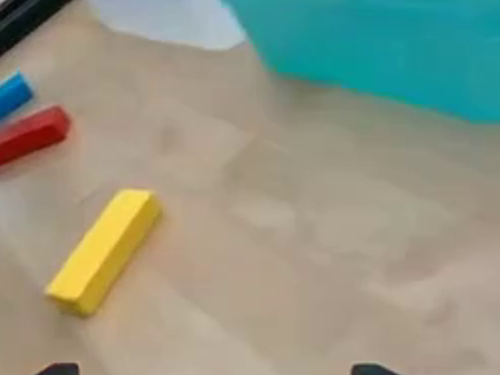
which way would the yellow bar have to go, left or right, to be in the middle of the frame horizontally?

Right

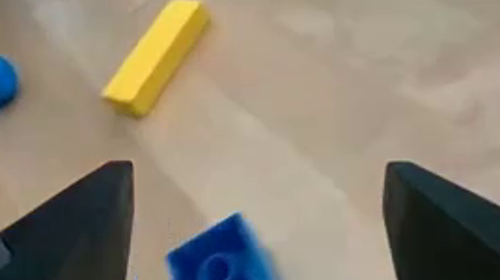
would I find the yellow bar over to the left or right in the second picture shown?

Left

